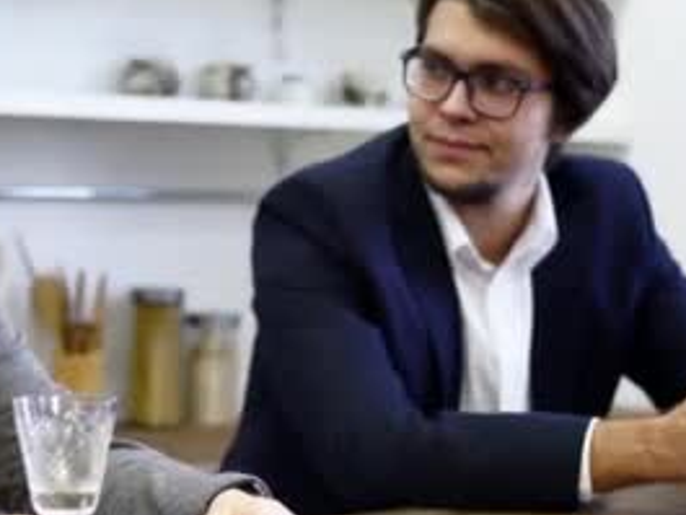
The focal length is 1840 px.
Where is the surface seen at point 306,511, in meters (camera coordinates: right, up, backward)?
(-0.05, -0.33, -2.36)

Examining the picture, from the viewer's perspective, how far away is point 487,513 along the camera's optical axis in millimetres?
1975

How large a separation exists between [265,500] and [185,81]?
2388 millimetres

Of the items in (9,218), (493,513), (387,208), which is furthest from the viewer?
(9,218)

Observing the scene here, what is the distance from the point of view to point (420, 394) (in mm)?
2323

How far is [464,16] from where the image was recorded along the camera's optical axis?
95.1 inches

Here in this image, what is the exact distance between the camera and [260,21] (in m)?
4.11

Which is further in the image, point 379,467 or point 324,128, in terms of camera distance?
point 324,128

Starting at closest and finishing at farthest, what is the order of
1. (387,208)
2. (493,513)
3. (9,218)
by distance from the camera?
1. (493,513)
2. (387,208)
3. (9,218)

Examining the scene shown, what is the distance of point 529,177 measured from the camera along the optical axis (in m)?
2.48

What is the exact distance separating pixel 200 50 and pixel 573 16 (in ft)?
5.51

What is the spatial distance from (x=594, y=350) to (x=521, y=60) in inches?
15.7

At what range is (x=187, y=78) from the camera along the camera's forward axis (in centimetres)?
393

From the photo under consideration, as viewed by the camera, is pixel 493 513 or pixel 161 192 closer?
pixel 493 513

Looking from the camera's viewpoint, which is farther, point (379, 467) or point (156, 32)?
point (156, 32)

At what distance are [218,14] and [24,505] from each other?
2.23m

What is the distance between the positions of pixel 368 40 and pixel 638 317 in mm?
1874

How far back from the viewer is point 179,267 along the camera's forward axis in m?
3.98

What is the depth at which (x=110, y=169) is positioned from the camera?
12.7 feet

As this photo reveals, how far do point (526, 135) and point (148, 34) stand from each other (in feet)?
5.30

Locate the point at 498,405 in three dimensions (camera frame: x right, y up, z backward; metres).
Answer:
(0.20, -0.19, -2.42)

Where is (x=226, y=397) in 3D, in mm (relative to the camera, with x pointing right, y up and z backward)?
(-242, -291, -3817)

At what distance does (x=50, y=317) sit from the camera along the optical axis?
11.9 ft
